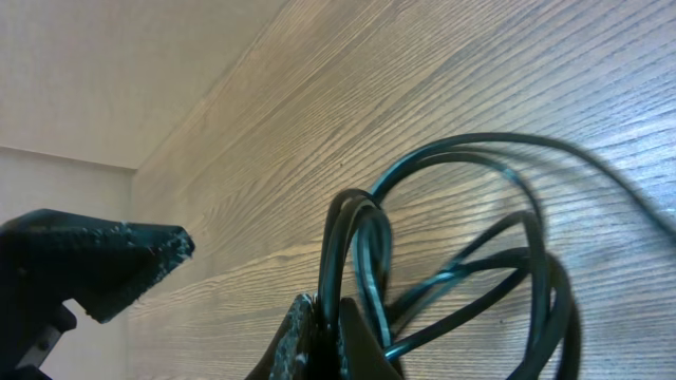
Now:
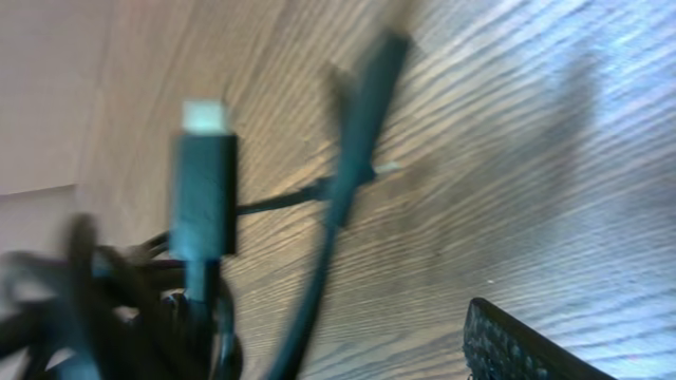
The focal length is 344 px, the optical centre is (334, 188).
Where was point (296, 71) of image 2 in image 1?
[408, 135]
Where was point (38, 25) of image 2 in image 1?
[190, 39]
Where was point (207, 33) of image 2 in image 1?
[333, 84]
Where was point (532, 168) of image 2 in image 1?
[610, 268]
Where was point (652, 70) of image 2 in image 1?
out of view
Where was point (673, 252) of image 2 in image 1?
out of view
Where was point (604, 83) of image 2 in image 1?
out of view
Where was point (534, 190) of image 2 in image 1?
[608, 287]
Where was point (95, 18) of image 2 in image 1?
[232, 45]
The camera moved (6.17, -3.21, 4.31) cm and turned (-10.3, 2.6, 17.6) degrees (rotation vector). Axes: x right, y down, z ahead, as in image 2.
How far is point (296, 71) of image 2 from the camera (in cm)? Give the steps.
In image 1: (408, 135)
Lens distortion: small
With the camera's turn undone = (408, 135) rotated by (10.3, -2.6, -17.6) degrees = (365, 52)
Parallax in x = 365 - 296 = 69 px
Pixels from centre = 365 - 334 = 31 px
Depth = (focal length * move right - pixels from centre * move ahead) / parallax = (344 * 6.17 - 31 * 4.31) / 69 = (2122.48 - 133.61) / 69 = 1988.87 / 69 = 28.8 cm
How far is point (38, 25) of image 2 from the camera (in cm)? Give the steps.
In image 1: (190, 39)
Lens distortion: small
With the camera's turn undone = (190, 39) rotated by (10.3, -2.6, -17.6) degrees = (104, 16)
Parallax in x = 104 - 38 = 66 px
Pixels from centre = 104 - 334 = -230 px
Depth = (focal length * move right - pixels from centre * move ahead) / parallax = (344 * 6.17 - (-230) * 4.31) / 66 = (2122.48 - (-991.3)) / 66 = 3113.78 / 66 = 47.2 cm
